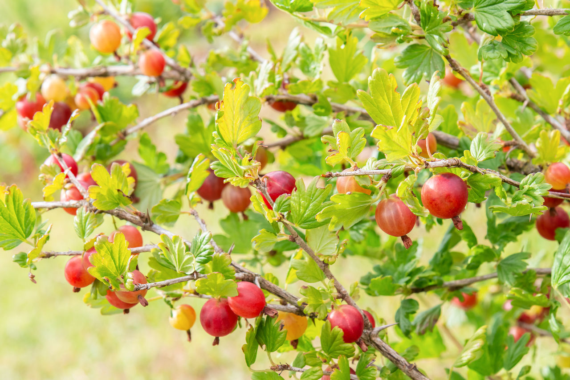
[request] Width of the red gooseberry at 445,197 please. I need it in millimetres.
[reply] Something like 18 millimetres.
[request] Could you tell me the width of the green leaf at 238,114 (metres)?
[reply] About 0.017 metres, judging by the image.
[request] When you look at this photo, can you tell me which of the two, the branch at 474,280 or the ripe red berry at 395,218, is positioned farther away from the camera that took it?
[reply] The branch is the farther one.
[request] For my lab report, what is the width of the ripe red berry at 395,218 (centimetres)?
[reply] Approximately 1.4 centimetres.
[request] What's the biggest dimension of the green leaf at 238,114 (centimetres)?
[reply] That's around 2.5 centimetres.
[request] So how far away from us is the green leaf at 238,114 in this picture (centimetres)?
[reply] Approximately 27.5 centimetres.
